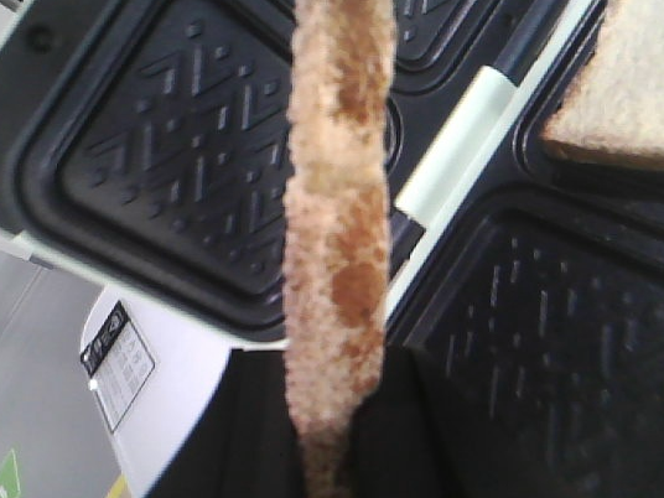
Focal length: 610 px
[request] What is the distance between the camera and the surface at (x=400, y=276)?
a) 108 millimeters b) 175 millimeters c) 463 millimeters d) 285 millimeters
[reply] d) 285 millimeters
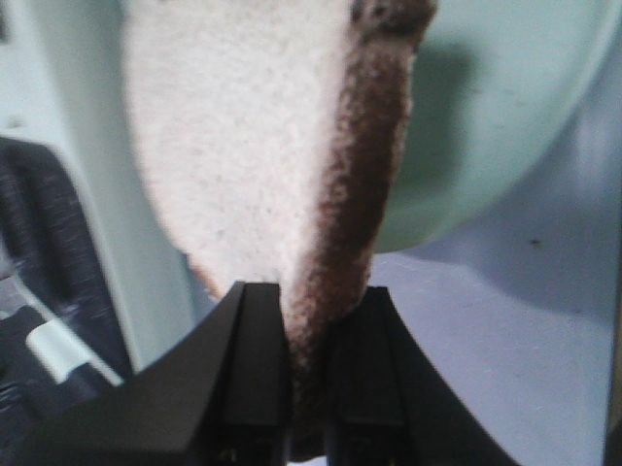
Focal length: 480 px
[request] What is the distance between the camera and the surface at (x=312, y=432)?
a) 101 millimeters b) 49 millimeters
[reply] a) 101 millimeters
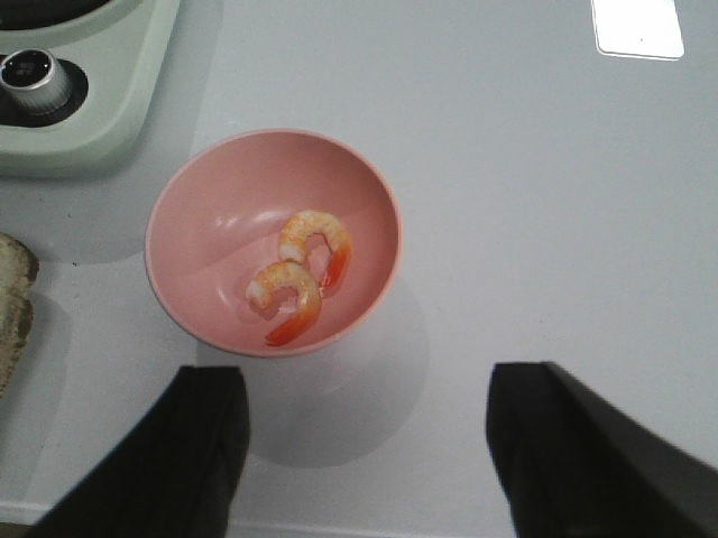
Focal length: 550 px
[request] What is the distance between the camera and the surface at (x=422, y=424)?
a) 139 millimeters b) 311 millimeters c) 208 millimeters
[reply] b) 311 millimeters
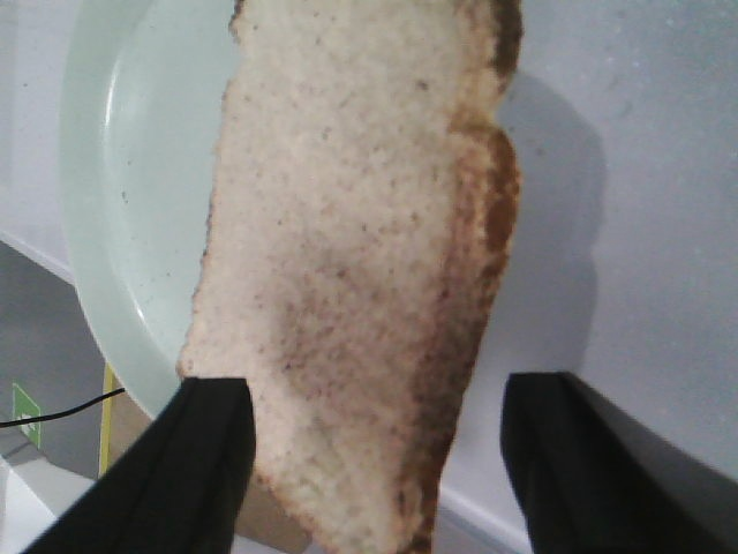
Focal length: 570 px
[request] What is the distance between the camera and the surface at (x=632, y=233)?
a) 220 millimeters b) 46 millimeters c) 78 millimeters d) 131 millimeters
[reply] d) 131 millimeters
